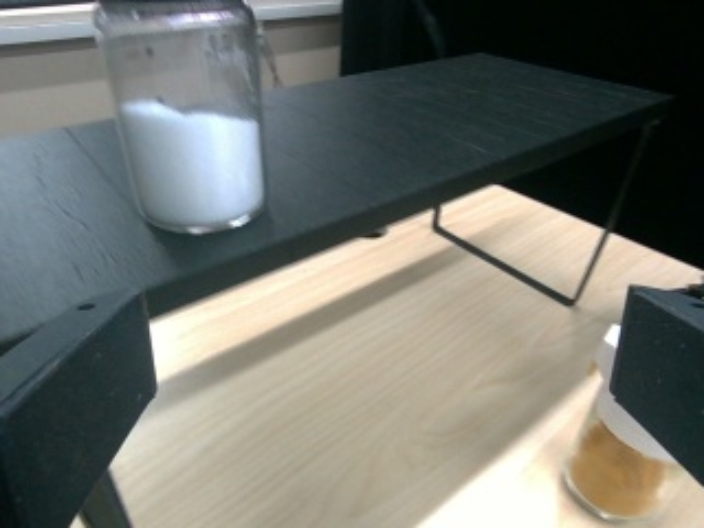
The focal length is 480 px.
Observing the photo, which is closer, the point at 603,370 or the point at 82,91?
the point at 603,370

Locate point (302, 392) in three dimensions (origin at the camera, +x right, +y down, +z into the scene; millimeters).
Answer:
(-45, 117, 434)

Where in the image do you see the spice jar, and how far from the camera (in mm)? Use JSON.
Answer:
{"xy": [623, 467], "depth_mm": 325}

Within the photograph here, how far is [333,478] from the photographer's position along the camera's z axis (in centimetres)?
36.7

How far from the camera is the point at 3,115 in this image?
151.0cm

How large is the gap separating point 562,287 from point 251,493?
16.70 inches

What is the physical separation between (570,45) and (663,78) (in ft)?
0.546

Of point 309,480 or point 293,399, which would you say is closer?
point 309,480

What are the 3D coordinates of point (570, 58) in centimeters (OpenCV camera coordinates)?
(39.9, -37.6, 87.7)

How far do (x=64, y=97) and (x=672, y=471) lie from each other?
1.867 m

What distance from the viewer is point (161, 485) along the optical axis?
0.356 meters

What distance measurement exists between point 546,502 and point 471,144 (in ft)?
0.887

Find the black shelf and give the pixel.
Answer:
(445, 133)

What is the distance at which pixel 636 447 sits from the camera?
31.3 cm

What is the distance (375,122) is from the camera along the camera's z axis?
0.361 metres

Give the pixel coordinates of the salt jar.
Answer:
[185,122]

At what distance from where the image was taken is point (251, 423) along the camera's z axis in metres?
0.404

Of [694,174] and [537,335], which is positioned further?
[694,174]

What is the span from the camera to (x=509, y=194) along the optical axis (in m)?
0.779

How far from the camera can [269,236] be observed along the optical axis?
22.4 centimetres
